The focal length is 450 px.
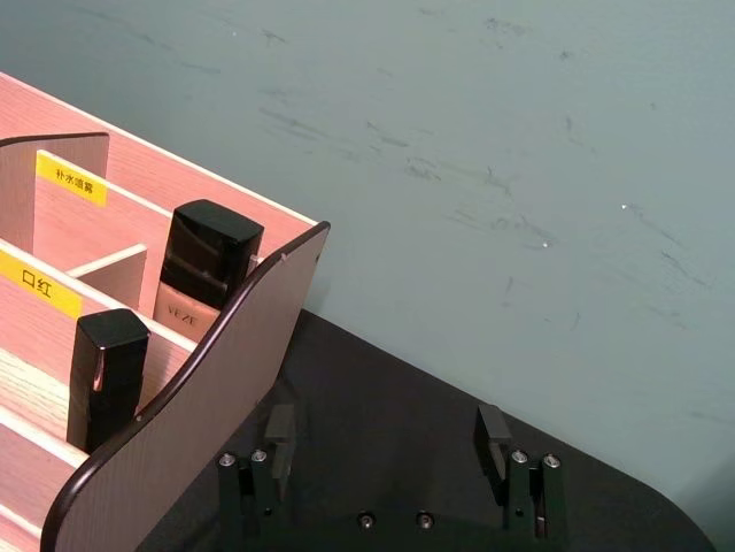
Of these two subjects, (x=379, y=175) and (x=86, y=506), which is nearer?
(x=86, y=506)

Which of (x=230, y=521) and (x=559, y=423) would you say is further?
(x=559, y=423)

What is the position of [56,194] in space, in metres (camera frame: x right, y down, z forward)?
(-0.181, -0.048, 0.264)

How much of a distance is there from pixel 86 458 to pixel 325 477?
0.166 metres

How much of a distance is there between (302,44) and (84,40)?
230 millimetres

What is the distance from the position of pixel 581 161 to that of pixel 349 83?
0.637 ft

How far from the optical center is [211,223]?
0.678 feet

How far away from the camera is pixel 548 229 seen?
365mm

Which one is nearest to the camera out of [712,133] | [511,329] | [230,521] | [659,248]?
[230,521]

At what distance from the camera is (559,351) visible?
39.6cm

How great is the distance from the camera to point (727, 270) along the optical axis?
338mm

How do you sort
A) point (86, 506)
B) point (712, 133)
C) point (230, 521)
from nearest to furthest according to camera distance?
point (230, 521) → point (86, 506) → point (712, 133)

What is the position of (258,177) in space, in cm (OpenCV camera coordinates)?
(-9.9, -9.3, 42.5)

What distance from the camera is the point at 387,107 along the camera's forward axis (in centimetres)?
37.0

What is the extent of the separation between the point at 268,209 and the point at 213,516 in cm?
17.7

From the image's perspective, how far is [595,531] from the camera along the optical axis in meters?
0.339

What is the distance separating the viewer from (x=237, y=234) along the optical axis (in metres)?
0.207

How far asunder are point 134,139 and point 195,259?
0.461ft

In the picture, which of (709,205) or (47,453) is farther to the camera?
(709,205)

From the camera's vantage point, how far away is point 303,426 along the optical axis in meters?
0.312

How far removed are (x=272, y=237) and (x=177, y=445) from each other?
0.447ft

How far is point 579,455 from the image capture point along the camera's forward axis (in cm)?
39.9

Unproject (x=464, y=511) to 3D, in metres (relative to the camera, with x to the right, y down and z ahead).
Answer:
(0.068, 0.159, 0.305)
